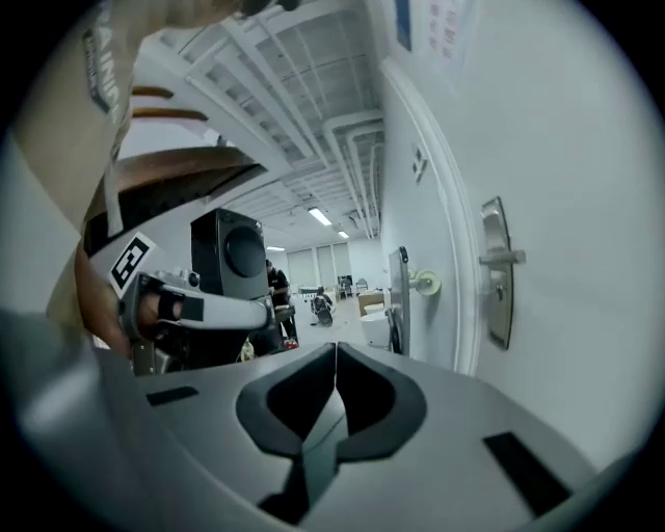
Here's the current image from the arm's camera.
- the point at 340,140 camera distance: 1.32 metres.
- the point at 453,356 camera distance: 0.50 metres.
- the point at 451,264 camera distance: 0.52 metres.
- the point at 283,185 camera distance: 2.21 metres.
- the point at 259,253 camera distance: 1.52 metres.
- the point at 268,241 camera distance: 4.55 metres.
